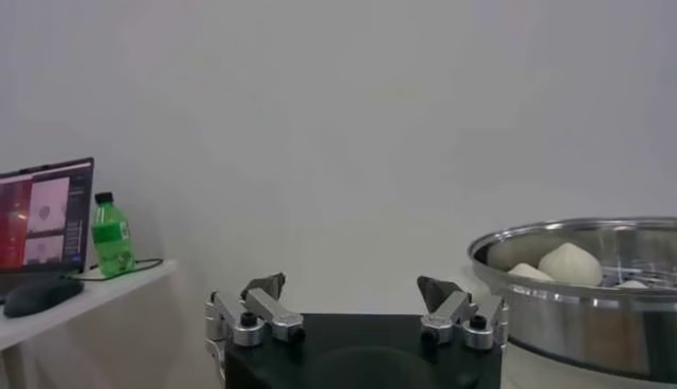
Compared with the point at <522, 327>, the point at <263, 112> is farther from the lens by 44 cm.
Of the point at <230, 198> and the point at <604, 16>, the one with the larger depth is the point at <230, 198>.
The camera depth at the point at <385, 180> is 75 cm.
The photo places the point at <468, 119> at a depth of 69 cm.
In this image, the depth of the point at <71, 31> is roughly 87 cm.
The point at <468, 119> lies at a distance from the point at <522, 327> of about 45 cm.
Measured point to point, the point at <71, 31> and the point at <263, 112> are 56 cm apart.
